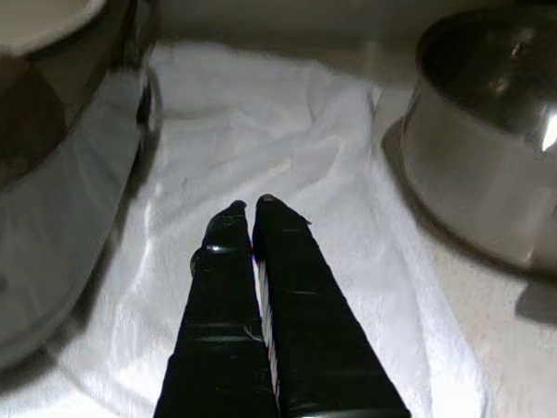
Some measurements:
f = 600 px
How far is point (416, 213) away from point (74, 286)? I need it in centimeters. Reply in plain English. The real-world distance between point (416, 213) and point (74, 286) is approximately 27.4 centimeters.
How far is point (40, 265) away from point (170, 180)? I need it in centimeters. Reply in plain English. The real-world distance between point (40, 265) and point (170, 180) is approximately 21.0 centimeters.
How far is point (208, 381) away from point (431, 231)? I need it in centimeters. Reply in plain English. The real-world distance between point (208, 381) and point (431, 231) is approximately 40.7 centimeters.
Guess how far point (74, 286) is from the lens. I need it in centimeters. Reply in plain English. The distance between the lens and point (74, 286) is 32.4 centimeters.
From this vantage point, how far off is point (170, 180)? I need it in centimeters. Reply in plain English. The estimated depth of point (170, 180) from the camera is 48.8 centimeters.
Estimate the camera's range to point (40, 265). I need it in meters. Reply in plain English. From where the picture was taken, point (40, 265) is about 0.287 meters away.
